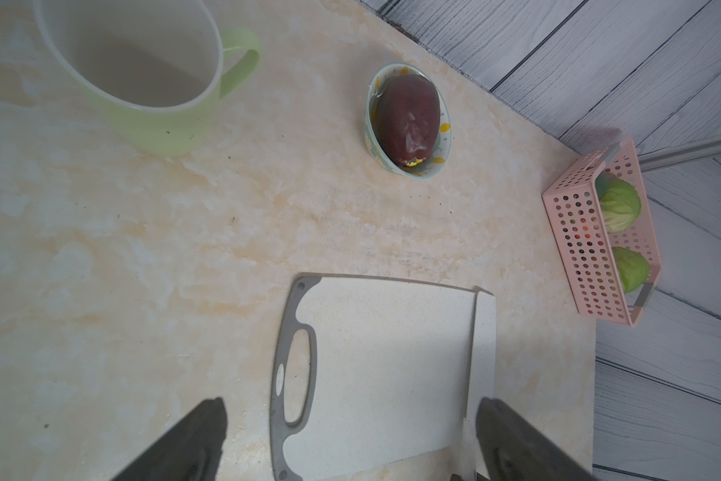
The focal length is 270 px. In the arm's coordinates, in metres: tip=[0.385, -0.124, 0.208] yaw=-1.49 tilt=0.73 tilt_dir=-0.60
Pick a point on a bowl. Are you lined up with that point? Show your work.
Bowl: at (444, 135)
Where the gripper would land, going straight down: (244, 318)
Gap right in the picture ≈ 0.219 m
Gap up in the picture ≈ 0.197 m
Picture right, in the arm's axes = (cos(yaw), sin(yaw)) = (cos(-1.49), sin(-1.49)) = (0.081, -0.997)
Picture up, in the arm's axes = (-sin(yaw), cos(yaw)) = (0.997, 0.081)
Move = gap right · picture right + gap up · picture up = 0.219 · (0.081, -0.997) + 0.197 · (0.997, 0.081) = (0.214, -0.202) m
Target = tip + move = (0.385, -0.124) + (0.214, -0.202) = (0.599, -0.326) m
Distance to move = √(0.214² + (-0.202)²) = 0.294 m
Lined up (within 0.02 m)? 0.294 ≥ 0.02, so no
